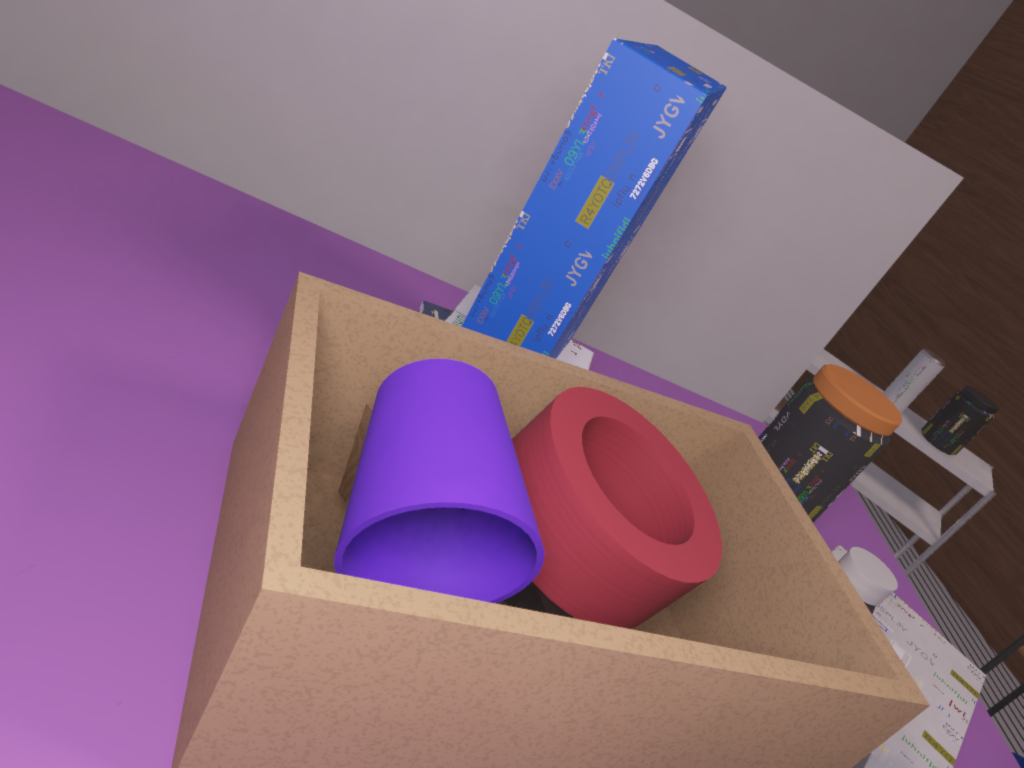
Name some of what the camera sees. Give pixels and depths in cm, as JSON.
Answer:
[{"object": "jar", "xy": [829, 435], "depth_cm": 58.7}, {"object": "cup", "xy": [436, 464], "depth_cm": 28.5}]

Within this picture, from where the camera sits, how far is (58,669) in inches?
11.95

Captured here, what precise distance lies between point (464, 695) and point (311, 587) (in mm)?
80

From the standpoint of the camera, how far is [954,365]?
3.018 m

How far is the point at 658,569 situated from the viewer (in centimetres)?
34.1

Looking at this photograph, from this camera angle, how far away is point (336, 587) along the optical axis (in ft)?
0.800

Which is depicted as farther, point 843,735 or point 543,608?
point 543,608

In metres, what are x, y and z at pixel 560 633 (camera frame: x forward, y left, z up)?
(0.274, -0.017, -0.089)

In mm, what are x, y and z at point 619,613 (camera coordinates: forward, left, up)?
(359, -50, -107)

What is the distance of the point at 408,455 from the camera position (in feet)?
0.955

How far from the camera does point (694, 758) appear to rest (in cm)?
34.0

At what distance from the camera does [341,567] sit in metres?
0.296

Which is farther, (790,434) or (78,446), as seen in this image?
(790,434)

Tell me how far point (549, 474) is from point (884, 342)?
3400mm

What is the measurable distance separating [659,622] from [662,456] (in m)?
0.137

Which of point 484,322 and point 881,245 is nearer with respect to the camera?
point 484,322

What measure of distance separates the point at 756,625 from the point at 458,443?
241mm

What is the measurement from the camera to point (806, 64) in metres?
3.234
